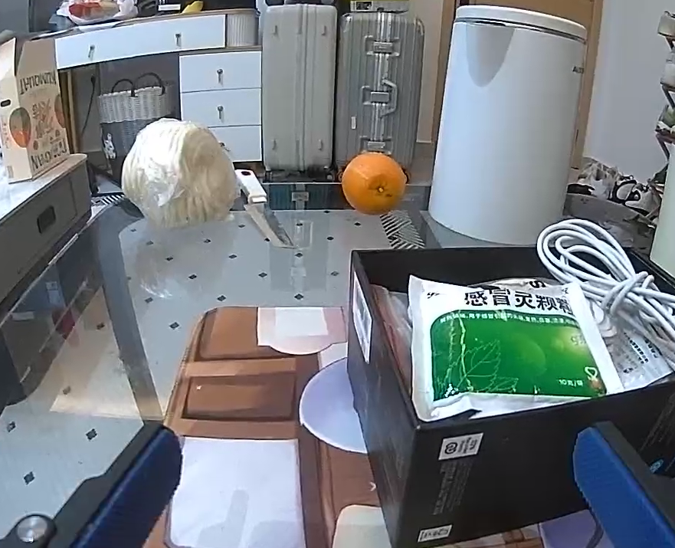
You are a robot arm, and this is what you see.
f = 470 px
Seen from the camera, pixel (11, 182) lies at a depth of 902 mm.
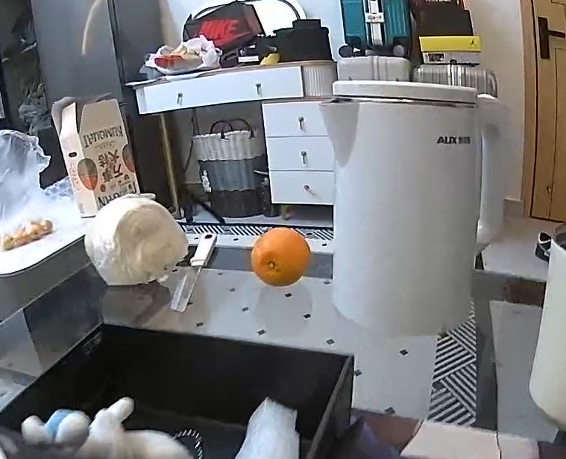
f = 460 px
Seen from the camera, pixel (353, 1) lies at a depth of 1737 mm.
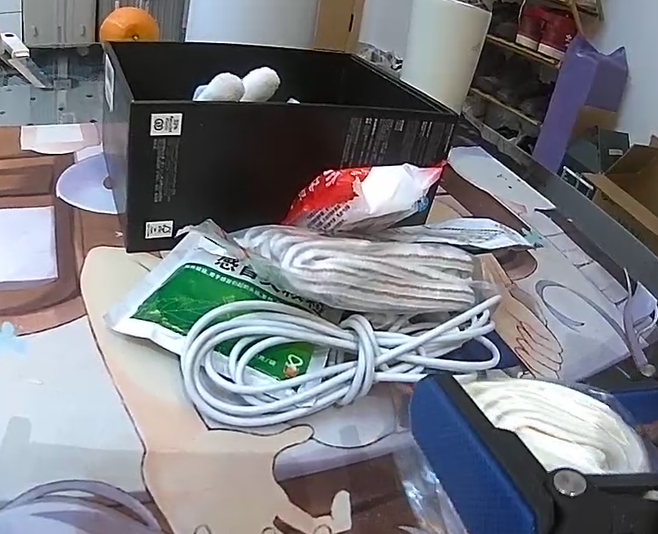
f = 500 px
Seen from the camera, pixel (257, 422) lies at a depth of 159 mm.
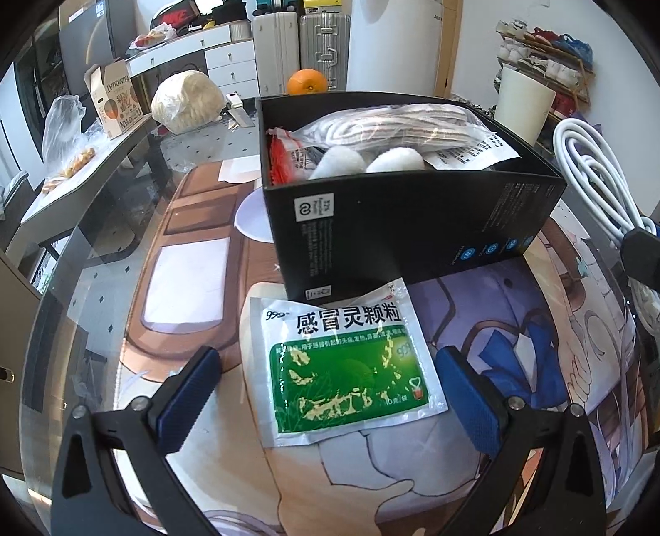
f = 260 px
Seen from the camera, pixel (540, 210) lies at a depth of 116 mm.
